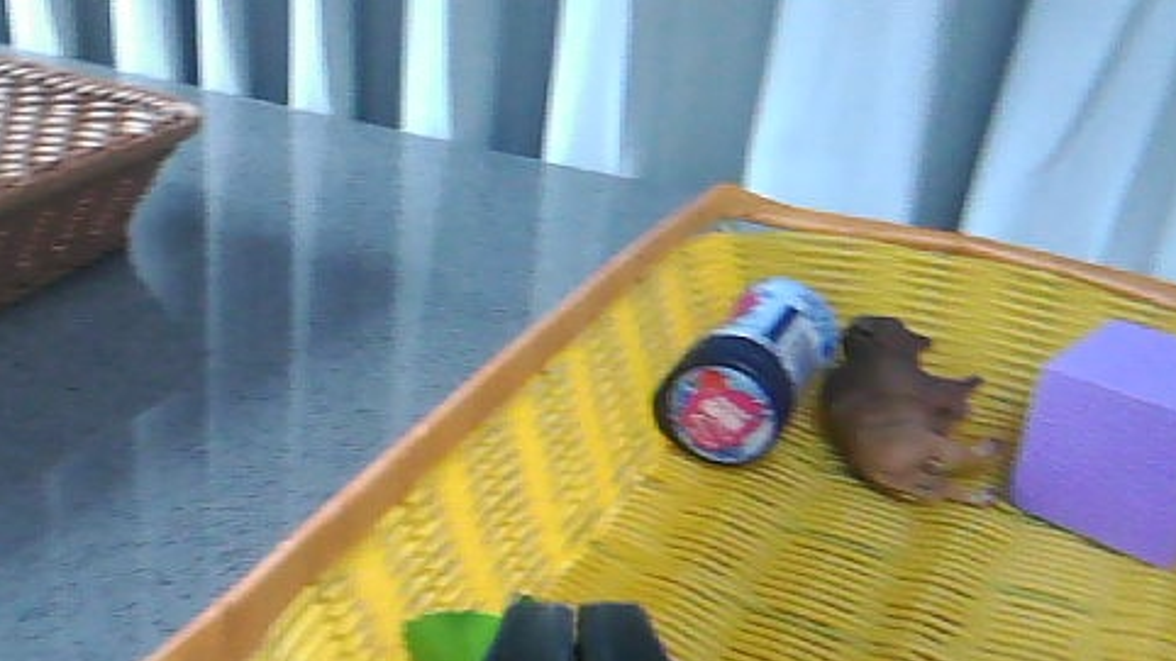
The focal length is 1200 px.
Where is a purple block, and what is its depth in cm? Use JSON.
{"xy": [1147, 415], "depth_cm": 39.6}
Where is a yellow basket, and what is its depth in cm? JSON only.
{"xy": [882, 632], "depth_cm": 37.8}
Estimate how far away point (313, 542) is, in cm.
28.3
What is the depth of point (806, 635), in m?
0.374
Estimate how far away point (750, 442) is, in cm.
43.3
